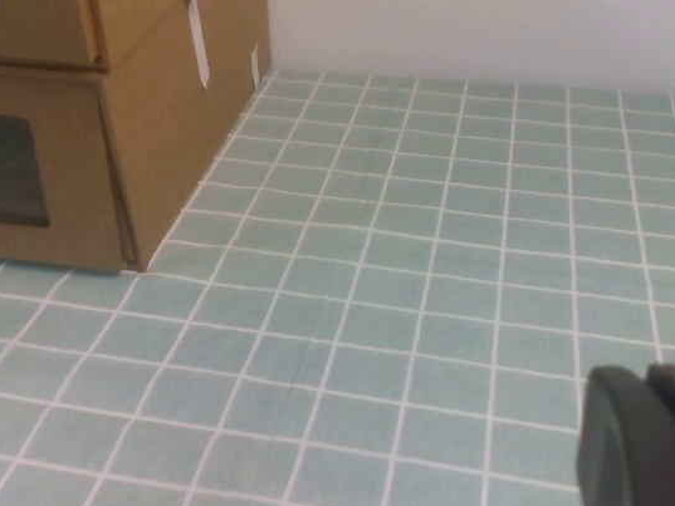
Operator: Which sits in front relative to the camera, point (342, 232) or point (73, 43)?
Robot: The closer one is point (73, 43).
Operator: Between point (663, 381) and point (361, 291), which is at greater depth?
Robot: The more distant is point (361, 291).
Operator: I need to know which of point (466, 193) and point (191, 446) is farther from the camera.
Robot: Point (466, 193) is the farther one.
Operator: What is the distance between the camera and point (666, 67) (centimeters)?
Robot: Somewhere near 73.8 cm.
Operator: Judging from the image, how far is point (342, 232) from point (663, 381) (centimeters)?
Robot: Straight line: 46.5 cm.
